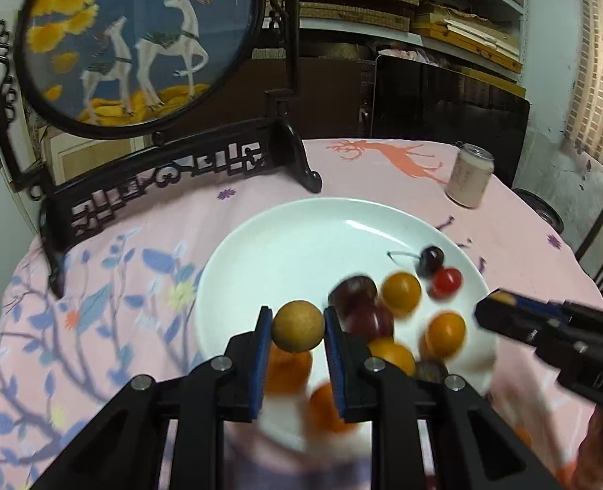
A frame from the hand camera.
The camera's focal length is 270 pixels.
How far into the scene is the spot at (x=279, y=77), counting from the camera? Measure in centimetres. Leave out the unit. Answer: 87.1
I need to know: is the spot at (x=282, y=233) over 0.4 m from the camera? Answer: No
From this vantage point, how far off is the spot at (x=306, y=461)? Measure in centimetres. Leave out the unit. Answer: 13.4
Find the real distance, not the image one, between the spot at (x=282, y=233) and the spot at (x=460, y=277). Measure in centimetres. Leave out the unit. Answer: 18.3
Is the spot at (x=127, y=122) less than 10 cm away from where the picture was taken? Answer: No
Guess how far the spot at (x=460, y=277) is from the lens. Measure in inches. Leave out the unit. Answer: 8.6
